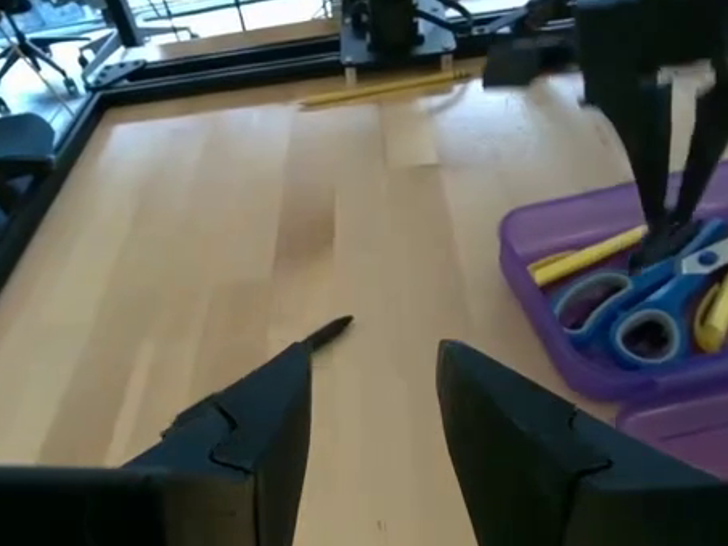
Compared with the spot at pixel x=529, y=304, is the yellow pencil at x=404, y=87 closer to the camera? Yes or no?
no
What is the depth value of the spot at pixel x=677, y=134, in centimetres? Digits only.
49
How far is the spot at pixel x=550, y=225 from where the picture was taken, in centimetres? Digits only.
39
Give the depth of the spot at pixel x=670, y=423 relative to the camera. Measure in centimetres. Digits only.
30
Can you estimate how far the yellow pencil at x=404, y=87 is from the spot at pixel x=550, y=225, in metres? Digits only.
0.28
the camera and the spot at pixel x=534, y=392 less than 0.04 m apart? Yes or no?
no
